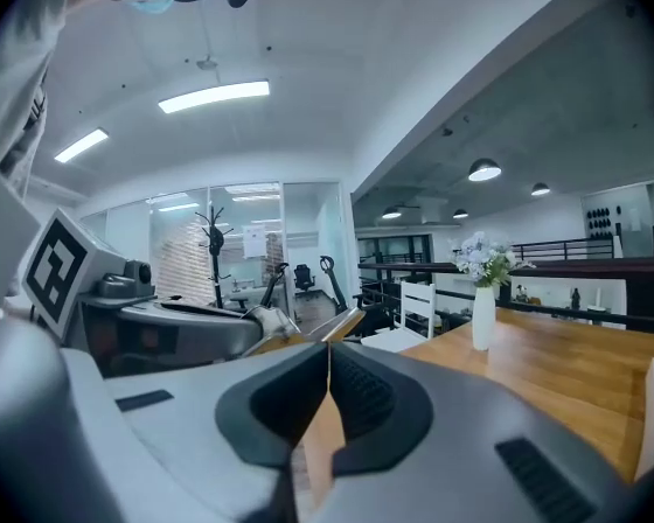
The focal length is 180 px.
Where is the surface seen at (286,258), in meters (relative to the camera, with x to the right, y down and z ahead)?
(-0.593, -0.040, 2.559)

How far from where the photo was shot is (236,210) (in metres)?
2.424

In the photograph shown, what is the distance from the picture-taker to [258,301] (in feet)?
8.049

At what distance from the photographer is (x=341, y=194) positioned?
2621 mm

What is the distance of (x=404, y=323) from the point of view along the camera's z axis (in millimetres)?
1401

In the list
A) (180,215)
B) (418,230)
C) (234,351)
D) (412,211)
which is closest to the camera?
(234,351)

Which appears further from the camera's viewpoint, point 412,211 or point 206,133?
point 412,211

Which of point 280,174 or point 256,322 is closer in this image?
point 256,322

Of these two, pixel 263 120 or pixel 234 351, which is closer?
pixel 234 351

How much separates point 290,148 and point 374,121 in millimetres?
1366

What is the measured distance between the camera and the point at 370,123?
1777mm

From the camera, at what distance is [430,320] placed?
1.086 metres

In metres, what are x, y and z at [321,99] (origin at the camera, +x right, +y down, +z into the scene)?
(-0.087, -2.357, 2.012)

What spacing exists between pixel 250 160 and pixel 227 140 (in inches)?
22.22

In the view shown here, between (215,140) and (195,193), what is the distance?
3.001 ft

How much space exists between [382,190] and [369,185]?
3.295m

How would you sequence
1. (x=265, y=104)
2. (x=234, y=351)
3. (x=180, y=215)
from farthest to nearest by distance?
(x=180, y=215) → (x=265, y=104) → (x=234, y=351)

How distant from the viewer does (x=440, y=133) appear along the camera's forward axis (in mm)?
2161

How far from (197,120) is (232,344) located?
3.628 m

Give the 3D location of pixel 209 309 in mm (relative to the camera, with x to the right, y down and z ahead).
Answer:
(-113, 47, 150)

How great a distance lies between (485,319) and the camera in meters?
0.426

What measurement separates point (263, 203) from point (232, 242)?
72.7 cm

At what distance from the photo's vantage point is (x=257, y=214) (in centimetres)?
248.2
